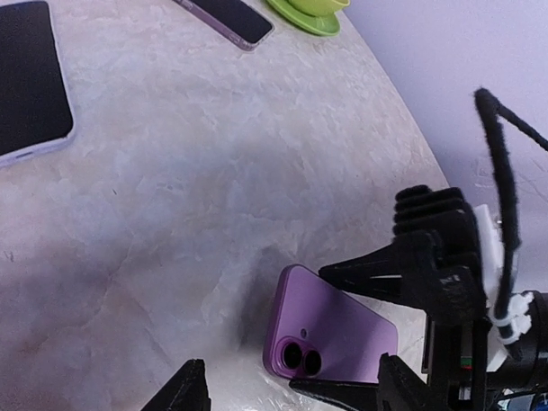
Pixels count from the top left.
Relative to the gripper, the purple phone seen at [325, 336] is on the right.
The approach-axis offset between the TCP and the purple phone seen at [325, 336] is 7.3 centimetres.
